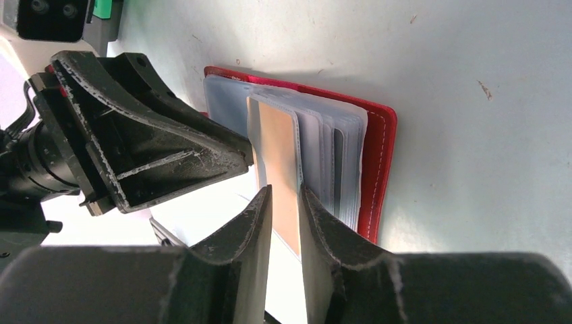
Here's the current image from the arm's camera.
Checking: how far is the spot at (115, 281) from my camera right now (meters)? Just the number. 0.030
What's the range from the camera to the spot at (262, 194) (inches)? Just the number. 5.1
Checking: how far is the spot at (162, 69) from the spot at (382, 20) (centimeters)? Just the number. 26.0
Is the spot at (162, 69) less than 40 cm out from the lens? yep
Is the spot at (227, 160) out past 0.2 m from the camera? nope
